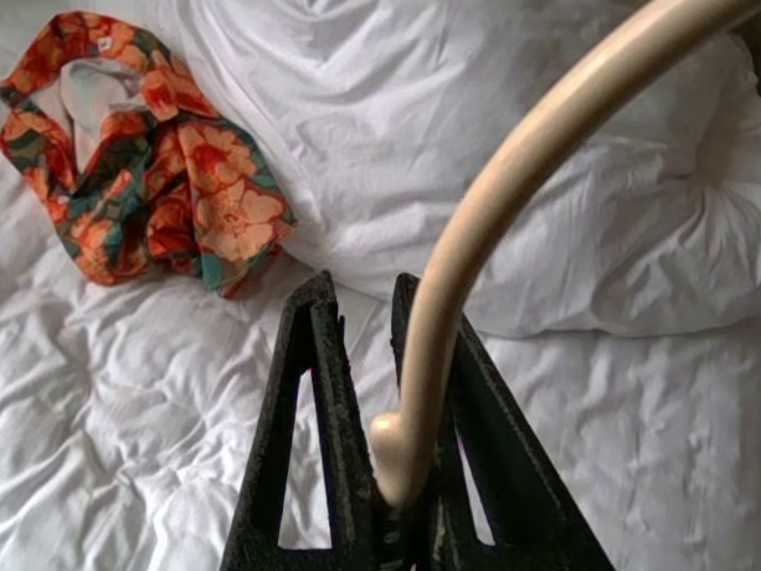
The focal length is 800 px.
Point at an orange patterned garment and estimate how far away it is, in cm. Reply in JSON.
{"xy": [170, 201], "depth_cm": 84.6}
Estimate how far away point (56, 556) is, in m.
0.686
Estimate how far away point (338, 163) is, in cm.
85.2
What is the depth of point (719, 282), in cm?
91.2
